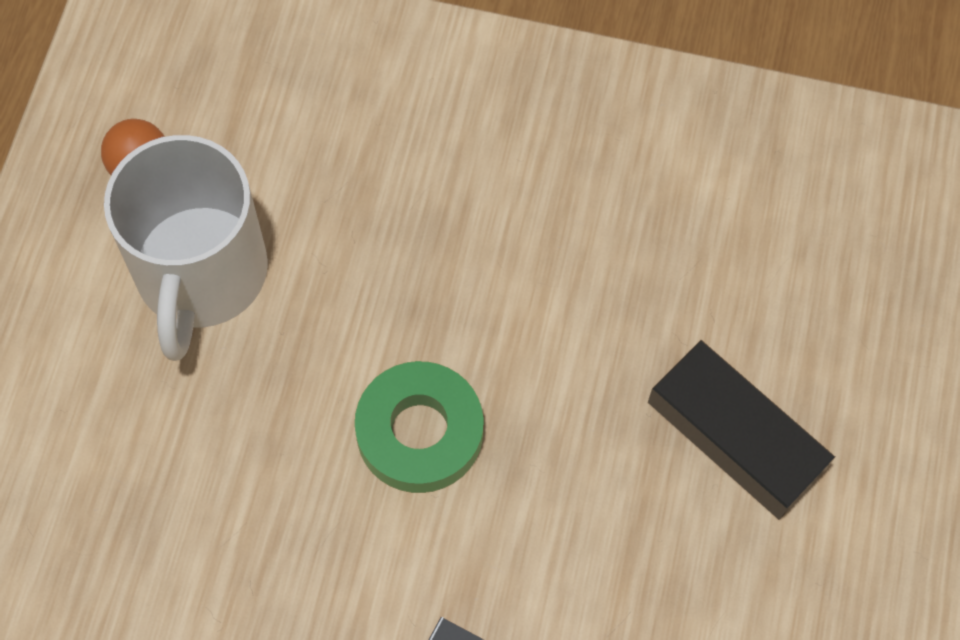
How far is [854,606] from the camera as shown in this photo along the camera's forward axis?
2.932 feet

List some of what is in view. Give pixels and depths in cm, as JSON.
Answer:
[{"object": "mug", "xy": [186, 220], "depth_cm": 97.3}]

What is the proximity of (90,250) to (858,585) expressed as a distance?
18.99 inches

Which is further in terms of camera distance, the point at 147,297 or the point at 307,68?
the point at 307,68

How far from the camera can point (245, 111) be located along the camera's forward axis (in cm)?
100.6

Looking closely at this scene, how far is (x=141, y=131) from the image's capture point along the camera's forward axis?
95.7 centimetres

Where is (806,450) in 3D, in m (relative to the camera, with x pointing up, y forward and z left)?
(-0.072, 0.900, -0.180)

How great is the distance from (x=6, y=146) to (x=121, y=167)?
116.6 cm

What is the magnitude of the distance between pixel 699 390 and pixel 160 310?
0.299m

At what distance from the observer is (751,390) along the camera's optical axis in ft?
2.994

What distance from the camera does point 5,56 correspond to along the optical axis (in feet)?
6.673

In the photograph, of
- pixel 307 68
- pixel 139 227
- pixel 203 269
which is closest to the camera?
pixel 203 269

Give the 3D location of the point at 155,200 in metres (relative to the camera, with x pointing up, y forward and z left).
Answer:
(0.069, 0.947, 0.188)

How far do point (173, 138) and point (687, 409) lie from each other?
321 millimetres

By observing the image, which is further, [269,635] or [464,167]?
[464,167]

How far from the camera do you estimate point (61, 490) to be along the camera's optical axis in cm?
91.3

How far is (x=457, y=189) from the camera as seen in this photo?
38.87 inches

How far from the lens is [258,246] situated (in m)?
0.928
